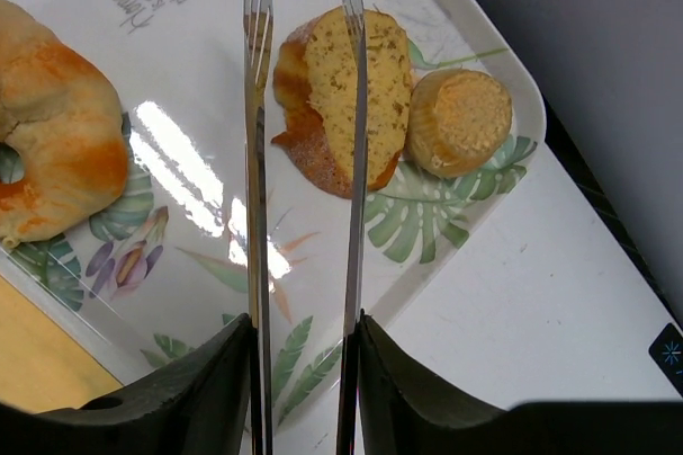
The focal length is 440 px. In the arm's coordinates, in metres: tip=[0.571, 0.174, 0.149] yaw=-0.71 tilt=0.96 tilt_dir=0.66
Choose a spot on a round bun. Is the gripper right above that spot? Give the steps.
Round bun: at (36, 99)
Spot straight below the gripper: (258, 311)
Error right in the image ≈ -0.106 m
Error up in the image ≈ 0.095 m
Image right, in the arm's axes = (cos(yaw), sin(yaw)) = (cos(-0.71), sin(-0.71)) = (0.758, -0.652)
Image up, in the arm's axes = (-sin(yaw), cos(yaw)) = (0.652, 0.758)
Move = error right × image right + error up × image up = -0.106 × (0.758, -0.652) + 0.095 × (0.652, 0.758) = (-0.018, 0.141) m
Goal = tip + move = (0.571, 0.174) + (-0.018, 0.141) = (0.553, 0.315) m
Distance to move = √((-0.018)² + 0.141²) = 0.142 m
Lined up (within 0.02 m)? 0.142 ≥ 0.02, so no
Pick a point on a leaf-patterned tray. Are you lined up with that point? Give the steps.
Leaf-patterned tray: at (141, 280)
Spot straight below the gripper: (258, 311)
Error right in the image ≈ -0.065 m
Error up in the image ≈ 0.016 m
Image right, in the arm's axes = (cos(yaw), sin(yaw)) = (cos(-0.71), sin(-0.71)) = (0.758, -0.652)
Image up, in the arm's axes = (-sin(yaw), cos(yaw)) = (0.652, 0.758)
Move = error right × image right + error up × image up = -0.065 × (0.758, -0.652) + 0.016 × (0.652, 0.758) = (-0.039, 0.055) m
Goal = tip + move = (0.571, 0.174) + (-0.039, 0.055) = (0.532, 0.229) m
Distance to move = √((-0.039)² + 0.055²) = 0.067 m
Lined up (within 0.02 m)? 0.067 ≥ 0.02, so no
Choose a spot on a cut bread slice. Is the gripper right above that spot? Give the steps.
Cut bread slice: at (314, 74)
Spot straight below the gripper: (258, 311)
Error right in the image ≈ 0.023 m
Error up in the image ≈ 0.129 m
Image right, in the arm's axes = (cos(yaw), sin(yaw)) = (cos(-0.71), sin(-0.71)) = (0.758, -0.652)
Image up, in the arm's axes = (-sin(yaw), cos(yaw)) = (0.652, 0.758)
Move = error right × image right + error up × image up = 0.023 × (0.758, -0.652) + 0.129 × (0.652, 0.758) = (0.102, 0.083) m
Goal = tip + move = (0.571, 0.174) + (0.102, 0.083) = (0.673, 0.257) m
Distance to move = √(0.102² + 0.083²) = 0.132 m
Lined up (within 0.02 m)? 0.132 ≥ 0.02, so no
